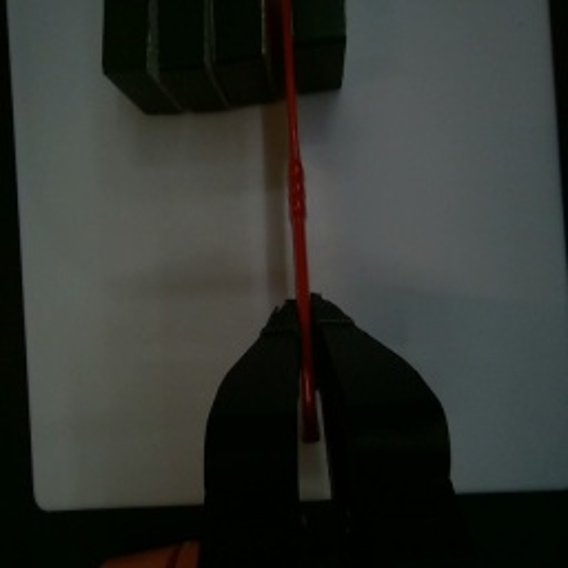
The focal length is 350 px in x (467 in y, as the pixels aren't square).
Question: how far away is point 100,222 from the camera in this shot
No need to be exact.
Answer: About 18 cm

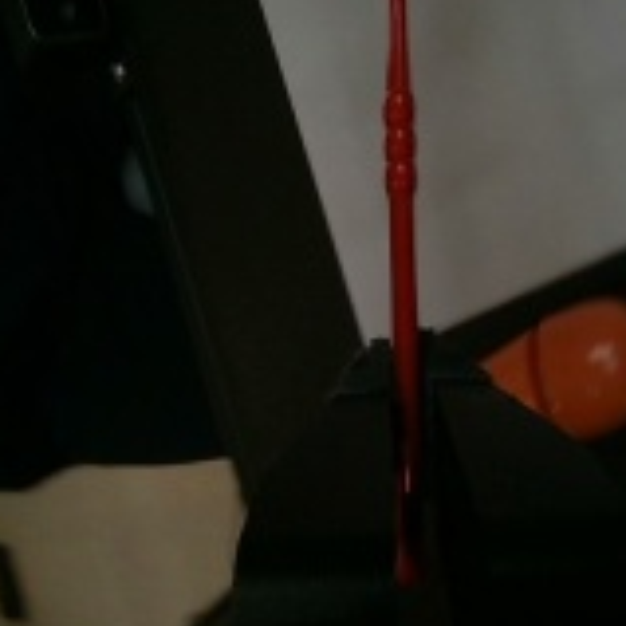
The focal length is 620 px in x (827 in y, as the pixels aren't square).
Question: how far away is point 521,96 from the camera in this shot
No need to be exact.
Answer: About 23 cm

